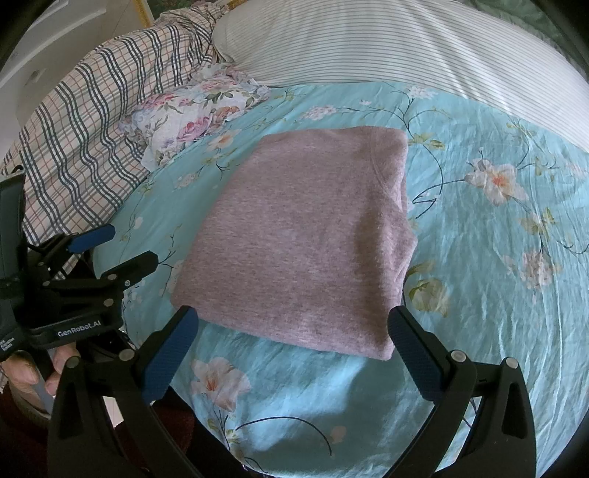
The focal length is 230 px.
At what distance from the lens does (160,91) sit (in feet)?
1.73

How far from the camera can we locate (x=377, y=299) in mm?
156

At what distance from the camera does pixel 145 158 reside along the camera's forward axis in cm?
52.9

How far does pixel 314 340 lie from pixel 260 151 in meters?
0.27

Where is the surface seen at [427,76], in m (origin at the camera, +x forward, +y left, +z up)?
(0.353, -0.323, 0.392)

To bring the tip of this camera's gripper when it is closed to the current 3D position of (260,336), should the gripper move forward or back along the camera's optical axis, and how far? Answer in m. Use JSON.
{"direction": "forward", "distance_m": 0.046}

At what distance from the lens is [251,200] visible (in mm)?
244

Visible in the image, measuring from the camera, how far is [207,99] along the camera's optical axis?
561 mm

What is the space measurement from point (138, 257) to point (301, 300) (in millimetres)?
139

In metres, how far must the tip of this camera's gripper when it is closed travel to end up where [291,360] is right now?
0.08

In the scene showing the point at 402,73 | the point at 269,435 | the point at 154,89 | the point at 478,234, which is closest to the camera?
the point at 269,435

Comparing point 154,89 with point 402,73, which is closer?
point 402,73

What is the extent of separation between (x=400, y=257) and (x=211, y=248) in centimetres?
18.1

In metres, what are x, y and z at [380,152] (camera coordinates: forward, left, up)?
(0.240, -0.107, 0.107)

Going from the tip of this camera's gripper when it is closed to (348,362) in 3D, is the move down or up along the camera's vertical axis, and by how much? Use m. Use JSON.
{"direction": "down", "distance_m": 0.062}

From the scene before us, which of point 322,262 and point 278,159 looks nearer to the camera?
point 322,262

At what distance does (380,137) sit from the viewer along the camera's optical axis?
0.27 metres

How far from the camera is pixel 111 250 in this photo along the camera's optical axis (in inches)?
14.50

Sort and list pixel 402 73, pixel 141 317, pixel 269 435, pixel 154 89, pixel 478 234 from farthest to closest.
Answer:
pixel 154 89 → pixel 402 73 → pixel 141 317 → pixel 478 234 → pixel 269 435

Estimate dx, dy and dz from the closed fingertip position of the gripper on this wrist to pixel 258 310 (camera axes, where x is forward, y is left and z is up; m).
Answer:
(0.053, 0.028, -0.020)

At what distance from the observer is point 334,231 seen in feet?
0.66

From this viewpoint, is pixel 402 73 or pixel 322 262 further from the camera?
pixel 402 73

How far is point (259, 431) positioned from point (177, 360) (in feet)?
0.43

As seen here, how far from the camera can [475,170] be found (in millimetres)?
249

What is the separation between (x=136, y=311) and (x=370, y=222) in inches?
12.62

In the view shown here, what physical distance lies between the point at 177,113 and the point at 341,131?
1.667 feet

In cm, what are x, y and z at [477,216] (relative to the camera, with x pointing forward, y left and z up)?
(20.4, -22.5, 3.2)
